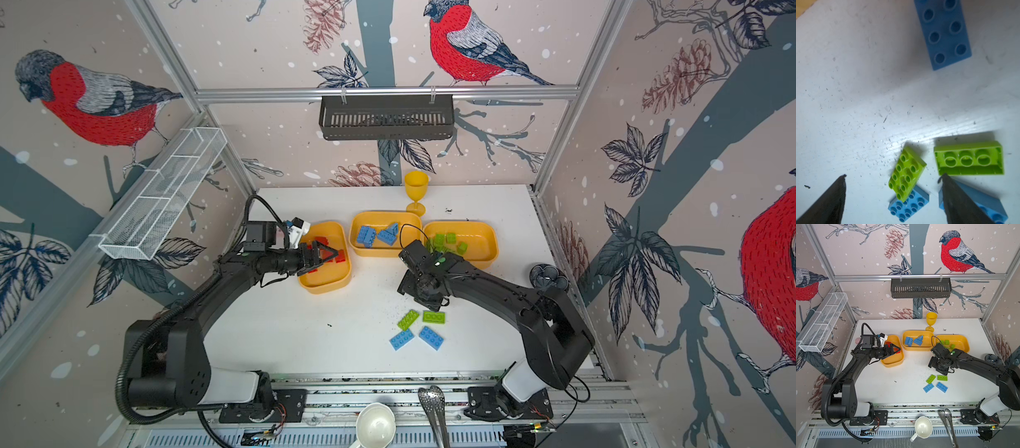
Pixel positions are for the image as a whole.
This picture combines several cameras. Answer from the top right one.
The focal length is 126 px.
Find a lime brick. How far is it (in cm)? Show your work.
Location: (907, 173)
Edges: (895, 167), (917, 180)
Size in the image = √((917 - 895)² + (180 - 167)²) = 26 px
Physical size ≈ 3.1 cm
Depth = focal length × physical size / size in the image = 126 × 3.1 / 26 = 15.0 cm
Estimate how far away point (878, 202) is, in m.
0.214
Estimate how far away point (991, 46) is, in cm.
11.1
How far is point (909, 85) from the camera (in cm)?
14.1
